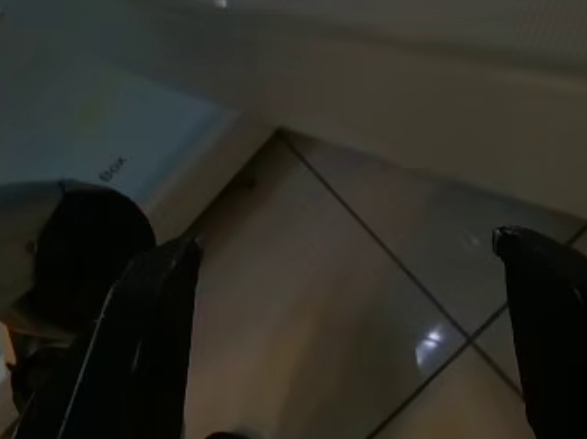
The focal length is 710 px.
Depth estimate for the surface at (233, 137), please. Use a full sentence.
In camera coordinates, the surface at (233, 137) has a depth of 27.2 inches.
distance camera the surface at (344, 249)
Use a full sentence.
Relative to the camera, the surface at (344, 249) sits at a depth of 27.2 inches.
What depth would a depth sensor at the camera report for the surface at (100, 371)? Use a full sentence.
The picture puts the surface at (100, 371) at a depth of 3.0 inches.
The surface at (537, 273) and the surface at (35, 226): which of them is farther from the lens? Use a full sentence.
Measured from the camera, the farther of the surface at (537, 273) and the surface at (35, 226) is the surface at (35, 226).
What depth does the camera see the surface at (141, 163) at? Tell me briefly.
The depth at the surface at (141, 163) is 25.3 inches.
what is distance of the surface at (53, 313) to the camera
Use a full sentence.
Looking through the camera, the surface at (53, 313) is about 14.9 inches away.
